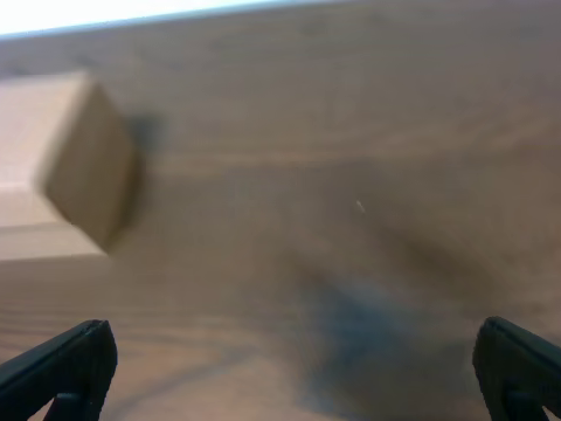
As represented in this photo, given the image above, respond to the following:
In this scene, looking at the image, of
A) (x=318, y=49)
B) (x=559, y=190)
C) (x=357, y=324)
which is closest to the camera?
(x=357, y=324)

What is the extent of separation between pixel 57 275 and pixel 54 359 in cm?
30.5

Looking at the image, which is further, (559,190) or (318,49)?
(318,49)

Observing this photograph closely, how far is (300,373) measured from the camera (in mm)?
264

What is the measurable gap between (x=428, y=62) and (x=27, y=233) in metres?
0.462

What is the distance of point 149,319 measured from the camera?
0.302 meters

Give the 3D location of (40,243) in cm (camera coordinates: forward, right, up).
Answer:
(33.2, -20.7, -2.9)

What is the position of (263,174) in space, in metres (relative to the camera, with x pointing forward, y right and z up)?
(0.380, -0.016, 0.036)

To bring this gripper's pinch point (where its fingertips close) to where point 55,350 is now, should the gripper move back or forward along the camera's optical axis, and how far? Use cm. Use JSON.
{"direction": "back", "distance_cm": 1.9}

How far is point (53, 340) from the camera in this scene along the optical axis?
8.1cm

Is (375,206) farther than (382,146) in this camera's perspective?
No

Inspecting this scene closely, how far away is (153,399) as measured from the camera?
0.266 meters

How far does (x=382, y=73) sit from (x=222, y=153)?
0.724 ft

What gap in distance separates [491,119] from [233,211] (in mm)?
282

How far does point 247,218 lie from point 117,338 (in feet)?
0.469

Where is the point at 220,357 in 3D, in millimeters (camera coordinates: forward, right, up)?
(278, -43, -107)

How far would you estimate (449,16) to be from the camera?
0.515 m

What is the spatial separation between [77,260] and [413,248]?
0.965 ft

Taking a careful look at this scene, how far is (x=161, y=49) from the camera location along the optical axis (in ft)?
1.801

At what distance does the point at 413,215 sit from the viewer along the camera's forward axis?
32.8 cm

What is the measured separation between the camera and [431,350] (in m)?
0.261

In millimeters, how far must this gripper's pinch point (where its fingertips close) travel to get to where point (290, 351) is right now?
191

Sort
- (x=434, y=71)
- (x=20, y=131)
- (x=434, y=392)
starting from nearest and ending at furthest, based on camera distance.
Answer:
(x=434, y=392), (x=20, y=131), (x=434, y=71)

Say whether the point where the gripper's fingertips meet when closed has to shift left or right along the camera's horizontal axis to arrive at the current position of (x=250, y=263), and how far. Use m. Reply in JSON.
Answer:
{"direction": "left", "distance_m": 0.027}

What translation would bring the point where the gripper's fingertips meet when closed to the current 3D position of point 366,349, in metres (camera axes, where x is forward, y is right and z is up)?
(0.173, 0.059, -0.064)

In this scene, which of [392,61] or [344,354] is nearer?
[344,354]

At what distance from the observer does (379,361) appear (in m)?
0.261
